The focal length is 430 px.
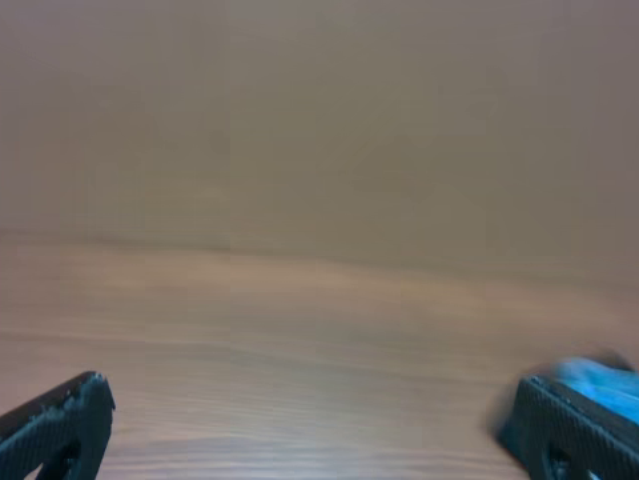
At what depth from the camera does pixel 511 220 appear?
0.545 metres

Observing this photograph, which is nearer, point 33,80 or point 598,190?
point 33,80

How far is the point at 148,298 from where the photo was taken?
1.821ft

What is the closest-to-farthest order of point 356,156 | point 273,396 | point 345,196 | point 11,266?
point 273,396 < point 356,156 < point 345,196 < point 11,266

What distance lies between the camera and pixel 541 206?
1.737 ft

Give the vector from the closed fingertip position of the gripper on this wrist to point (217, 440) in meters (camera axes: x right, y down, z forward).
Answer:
(-0.097, 0.160, 0.322)

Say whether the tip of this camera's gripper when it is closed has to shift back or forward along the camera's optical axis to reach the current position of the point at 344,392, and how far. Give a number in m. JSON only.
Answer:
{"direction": "forward", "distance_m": 0.374}

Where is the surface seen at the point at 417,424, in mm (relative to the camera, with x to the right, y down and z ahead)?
(101, 190, 446)

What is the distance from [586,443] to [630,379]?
553 millimetres

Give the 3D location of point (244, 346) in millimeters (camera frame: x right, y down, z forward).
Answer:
(-89, 124, 507)

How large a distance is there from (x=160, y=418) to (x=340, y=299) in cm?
25.8

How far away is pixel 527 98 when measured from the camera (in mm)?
447

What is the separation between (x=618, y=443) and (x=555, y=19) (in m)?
0.446

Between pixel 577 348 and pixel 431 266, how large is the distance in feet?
0.662

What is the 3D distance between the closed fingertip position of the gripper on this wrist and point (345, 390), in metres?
0.398

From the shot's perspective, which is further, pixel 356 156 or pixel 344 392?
pixel 356 156

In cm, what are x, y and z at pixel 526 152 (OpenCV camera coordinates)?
(23.3, -9.8, 48.7)

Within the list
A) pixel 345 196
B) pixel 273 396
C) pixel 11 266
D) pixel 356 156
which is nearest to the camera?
pixel 273 396

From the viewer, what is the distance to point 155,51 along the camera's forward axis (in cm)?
43.7

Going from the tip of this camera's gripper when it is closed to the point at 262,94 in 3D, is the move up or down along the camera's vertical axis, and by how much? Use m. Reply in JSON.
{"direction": "up", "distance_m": 0.191}

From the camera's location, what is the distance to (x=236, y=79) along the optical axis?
452 mm

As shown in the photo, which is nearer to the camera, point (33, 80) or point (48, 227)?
point (33, 80)

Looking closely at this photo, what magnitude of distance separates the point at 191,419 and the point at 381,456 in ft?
0.630

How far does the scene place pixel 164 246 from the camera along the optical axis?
606 millimetres

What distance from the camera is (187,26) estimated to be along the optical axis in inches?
16.53

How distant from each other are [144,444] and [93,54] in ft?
1.299

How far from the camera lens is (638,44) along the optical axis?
0.411 meters
